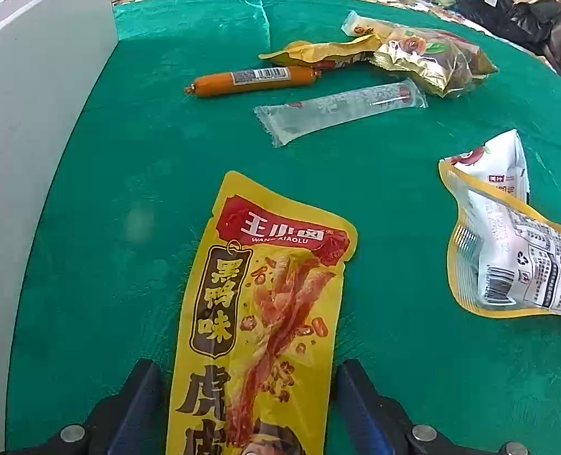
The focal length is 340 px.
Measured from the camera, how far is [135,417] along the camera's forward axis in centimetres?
7.7

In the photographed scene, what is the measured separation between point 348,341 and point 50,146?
20.1 centimetres

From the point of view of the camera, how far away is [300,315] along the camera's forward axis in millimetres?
123

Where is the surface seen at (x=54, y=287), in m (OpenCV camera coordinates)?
(-0.103, 0.024, 0.128)

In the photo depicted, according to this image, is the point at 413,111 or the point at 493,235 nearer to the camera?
the point at 493,235

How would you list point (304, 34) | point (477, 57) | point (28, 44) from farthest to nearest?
point (304, 34) → point (477, 57) → point (28, 44)

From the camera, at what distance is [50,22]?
15.8 centimetres

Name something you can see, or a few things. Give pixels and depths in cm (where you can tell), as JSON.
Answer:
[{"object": "clear stick pack", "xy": [341, 113]}, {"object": "green cloth", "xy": [435, 419]}, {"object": "yellow-rimmed clear pouch", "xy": [527, 270]}, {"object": "long yellow snack packet", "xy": [253, 386], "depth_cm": 10.4}, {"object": "white triangular packet", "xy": [495, 162], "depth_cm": 16.3}, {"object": "dark bag", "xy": [519, 10]}]

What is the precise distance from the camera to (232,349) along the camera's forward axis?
0.112 metres

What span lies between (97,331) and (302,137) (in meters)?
0.155

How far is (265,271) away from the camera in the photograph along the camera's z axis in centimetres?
13.4

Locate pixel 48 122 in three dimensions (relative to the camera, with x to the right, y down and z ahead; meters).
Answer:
(-0.142, -0.073, 0.170)

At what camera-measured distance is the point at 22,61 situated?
134 mm

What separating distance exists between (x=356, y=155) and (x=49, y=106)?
0.195m

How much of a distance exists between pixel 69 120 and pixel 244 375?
209 mm

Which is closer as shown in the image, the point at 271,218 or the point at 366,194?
the point at 271,218

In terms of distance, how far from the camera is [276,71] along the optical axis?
9.03 inches

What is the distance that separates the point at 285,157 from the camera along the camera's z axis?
0.620 feet
